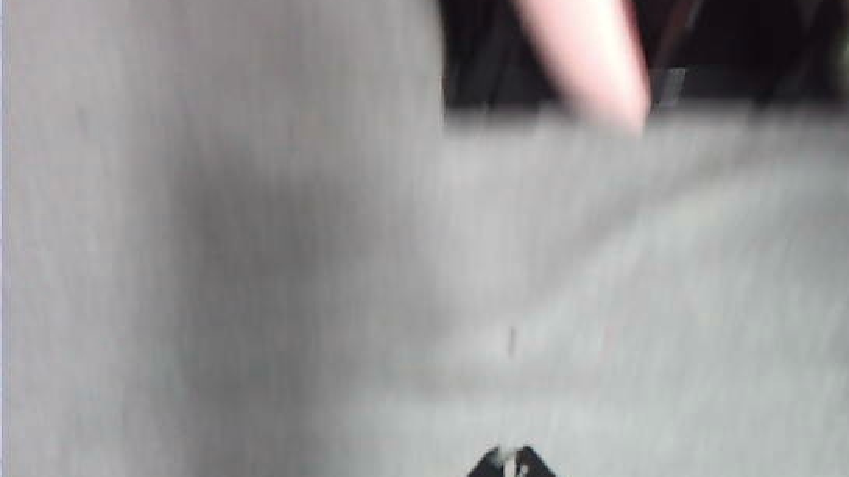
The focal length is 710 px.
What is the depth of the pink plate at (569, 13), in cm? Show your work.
Actual span: about 3.3 cm
Opposite edges: (529, 38), (632, 11)
Span in pixels = sqrt((632 - 529)^2 + (38 - 11)^2) = 106 px
Depth = focal length * actual span / span in pixels = 710 * 3.3 / 106 = 22.1 cm
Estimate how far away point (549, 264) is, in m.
0.307
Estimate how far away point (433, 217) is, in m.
0.296
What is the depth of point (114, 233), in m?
0.258
